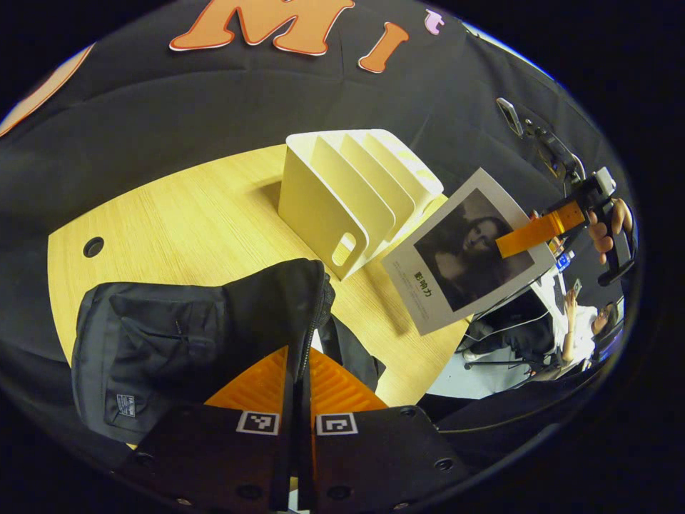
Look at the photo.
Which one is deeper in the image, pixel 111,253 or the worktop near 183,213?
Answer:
the worktop near 183,213
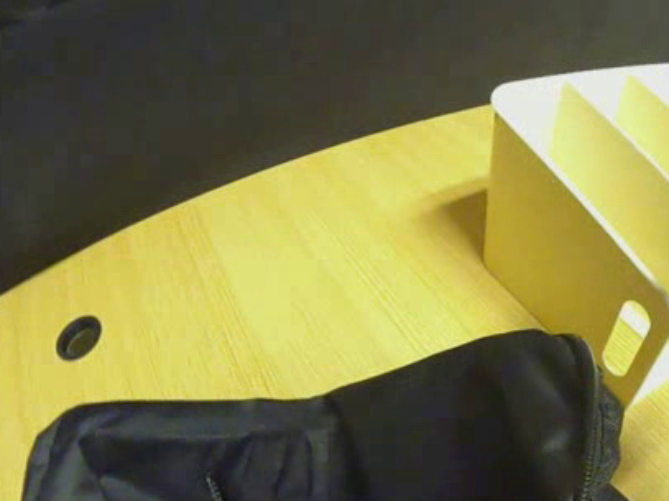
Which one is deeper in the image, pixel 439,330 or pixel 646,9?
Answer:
pixel 646,9
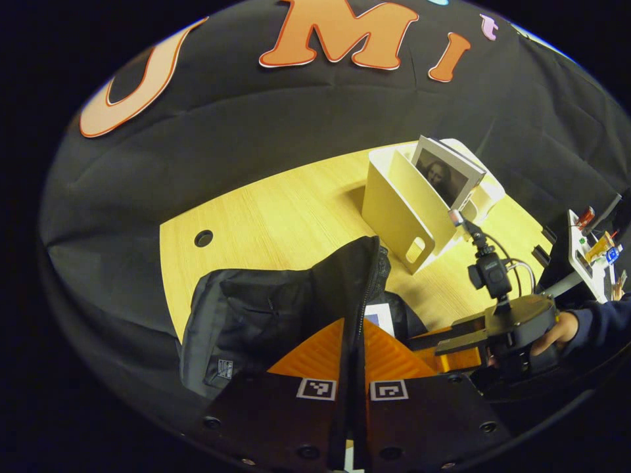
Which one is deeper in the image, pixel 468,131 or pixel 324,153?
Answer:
pixel 468,131
